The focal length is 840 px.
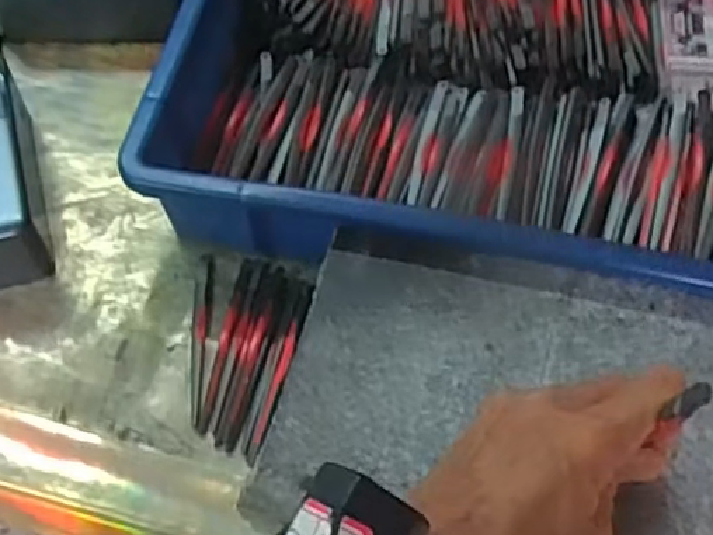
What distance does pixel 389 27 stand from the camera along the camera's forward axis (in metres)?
0.517

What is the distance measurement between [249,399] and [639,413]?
214 millimetres

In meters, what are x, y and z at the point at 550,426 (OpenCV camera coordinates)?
(0.064, 0.052, 0.277)

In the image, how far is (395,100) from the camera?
19.51 inches

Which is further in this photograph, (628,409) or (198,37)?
(198,37)

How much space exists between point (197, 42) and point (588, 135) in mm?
219

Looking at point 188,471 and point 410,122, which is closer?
point 188,471

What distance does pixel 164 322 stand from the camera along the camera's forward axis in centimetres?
45.5

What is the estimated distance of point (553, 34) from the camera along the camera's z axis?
0.515 metres

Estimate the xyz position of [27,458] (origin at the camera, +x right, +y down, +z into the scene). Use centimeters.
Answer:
(-17.1, 9.9, 41.9)

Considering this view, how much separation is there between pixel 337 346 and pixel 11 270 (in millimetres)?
195

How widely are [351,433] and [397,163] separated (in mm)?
172

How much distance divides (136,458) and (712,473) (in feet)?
0.887

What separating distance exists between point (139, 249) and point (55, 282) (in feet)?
0.167

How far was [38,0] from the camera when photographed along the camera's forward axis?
1.711 feet

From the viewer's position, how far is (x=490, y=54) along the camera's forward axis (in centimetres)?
50.1

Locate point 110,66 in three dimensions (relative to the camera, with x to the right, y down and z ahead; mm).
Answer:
(-160, -129, 548)

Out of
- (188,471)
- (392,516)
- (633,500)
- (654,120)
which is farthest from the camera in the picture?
(654,120)

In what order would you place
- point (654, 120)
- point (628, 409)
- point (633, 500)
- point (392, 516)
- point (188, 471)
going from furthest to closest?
1. point (654, 120)
2. point (188, 471)
3. point (633, 500)
4. point (628, 409)
5. point (392, 516)

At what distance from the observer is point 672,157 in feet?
1.507

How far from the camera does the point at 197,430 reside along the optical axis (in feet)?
1.390

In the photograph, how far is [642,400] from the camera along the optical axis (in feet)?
0.914

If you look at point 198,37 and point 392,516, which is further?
point 198,37
